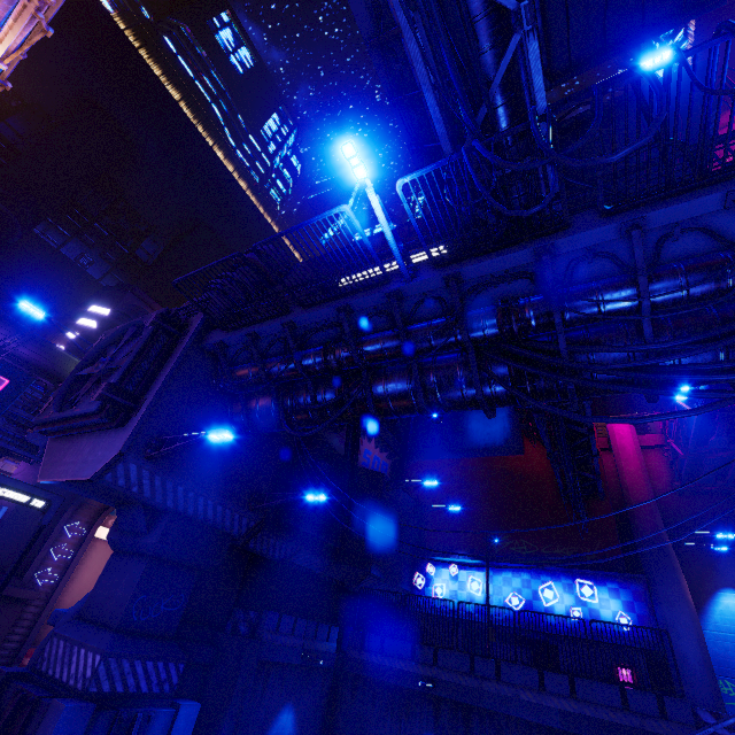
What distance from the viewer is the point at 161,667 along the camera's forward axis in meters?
10.6

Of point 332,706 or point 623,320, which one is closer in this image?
point 623,320

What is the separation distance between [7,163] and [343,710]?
287ft

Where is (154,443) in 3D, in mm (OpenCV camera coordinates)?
(-6177, 2215, 10656)

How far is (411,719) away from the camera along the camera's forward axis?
1432cm

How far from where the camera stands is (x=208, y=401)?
12.6 metres

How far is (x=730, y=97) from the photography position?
10.1m

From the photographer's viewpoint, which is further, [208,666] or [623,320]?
[208,666]

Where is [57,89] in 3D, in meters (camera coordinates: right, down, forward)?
(-53.45, -48.10, 63.47)

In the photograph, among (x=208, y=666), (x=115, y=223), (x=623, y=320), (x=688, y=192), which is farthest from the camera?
(x=115, y=223)

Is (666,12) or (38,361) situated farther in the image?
(38,361)

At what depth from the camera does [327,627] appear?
54.4 ft

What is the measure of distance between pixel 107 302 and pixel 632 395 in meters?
62.7

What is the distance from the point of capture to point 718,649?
65.9 ft

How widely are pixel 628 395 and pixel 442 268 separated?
62.6 ft

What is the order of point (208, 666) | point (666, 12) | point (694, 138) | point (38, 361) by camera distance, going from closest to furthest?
point (666, 12) < point (694, 138) < point (208, 666) < point (38, 361)

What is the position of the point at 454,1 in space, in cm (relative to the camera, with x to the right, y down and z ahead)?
(98, -412, 414)

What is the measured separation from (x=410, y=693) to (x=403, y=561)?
8209mm

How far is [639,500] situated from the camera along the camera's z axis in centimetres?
2214

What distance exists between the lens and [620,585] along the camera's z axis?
1858 cm

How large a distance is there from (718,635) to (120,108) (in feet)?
322

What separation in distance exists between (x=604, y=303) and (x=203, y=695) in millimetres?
16896

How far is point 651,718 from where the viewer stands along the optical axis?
37.9 ft
